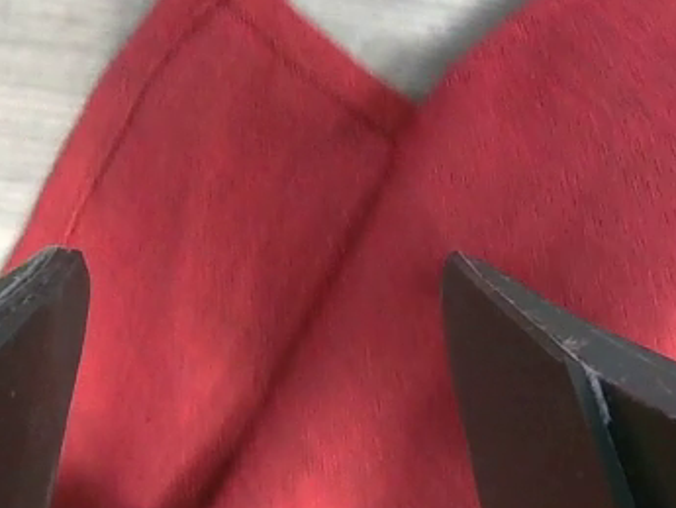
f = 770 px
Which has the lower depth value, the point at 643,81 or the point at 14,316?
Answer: The point at 14,316.
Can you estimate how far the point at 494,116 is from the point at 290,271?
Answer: 0.057 m
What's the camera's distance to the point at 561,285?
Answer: About 0.155 m.
